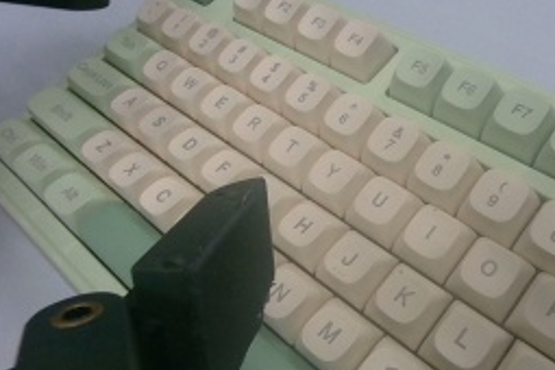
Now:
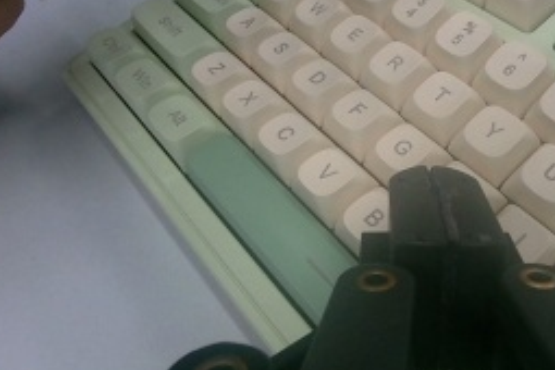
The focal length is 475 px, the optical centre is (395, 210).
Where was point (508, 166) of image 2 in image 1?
[346, 199]
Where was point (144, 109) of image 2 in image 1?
[41, 190]
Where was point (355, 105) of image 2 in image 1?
[221, 164]
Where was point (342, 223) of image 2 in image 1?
hidden
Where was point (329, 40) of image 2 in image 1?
[200, 109]
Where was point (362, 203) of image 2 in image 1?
hidden
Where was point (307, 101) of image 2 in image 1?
[183, 165]
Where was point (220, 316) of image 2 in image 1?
hidden
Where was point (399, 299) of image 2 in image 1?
on the gripper
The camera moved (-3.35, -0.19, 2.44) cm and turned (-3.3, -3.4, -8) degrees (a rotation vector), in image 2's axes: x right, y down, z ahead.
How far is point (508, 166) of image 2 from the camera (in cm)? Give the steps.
In image 1: (346, 199)
Lens distortion: small
Without the rotation = (346, 199) rotated by (3.3, 3.4, 8) degrees = (378, 167)
Shift in x = 378 − 508 = -130 px
Pixels from centre = 378 − 395 = -17 px
Depth = (focal length × move right − pixels from centre × move ahead) ÷ shift = (475 × (-3.35) − (-17) × 2.44) ÷ (-130) = (-1591.25 − (-41.48)) ÷ (-130) = -1549.77 ÷ (-130) = 11.9 cm
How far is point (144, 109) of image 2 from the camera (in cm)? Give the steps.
In image 1: (41, 190)
Lens distortion: small
Without the rotation = (41, 190) rotated by (3.3, 3.4, 8) degrees = (89, 118)
Shift in x = 89 − 144 = -55 px
Pixels from centre = 89 − 395 = -306 px
Depth = (focal length × move right − pixels from centre × move ahead) ÷ shift = (475 × (-3.35) − (-306) × 2.44) ÷ (-55) = (-1591.25 − (-746.64)) ÷ (-55) = -844.61 ÷ (-55) = 15.4 cm
